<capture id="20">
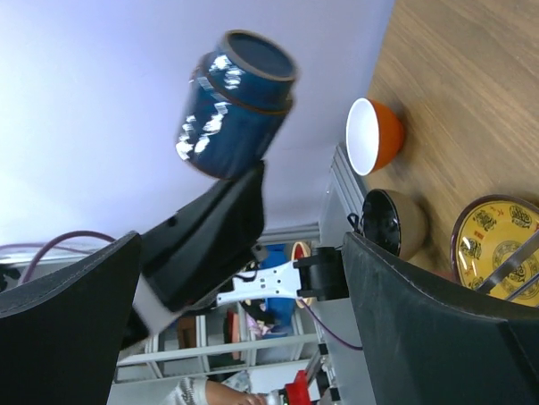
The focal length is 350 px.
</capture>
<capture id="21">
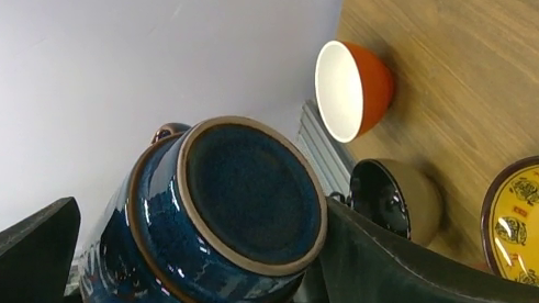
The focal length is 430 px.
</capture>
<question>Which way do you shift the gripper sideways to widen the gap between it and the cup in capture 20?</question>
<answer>Left</answer>
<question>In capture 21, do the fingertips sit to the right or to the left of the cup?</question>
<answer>Left</answer>
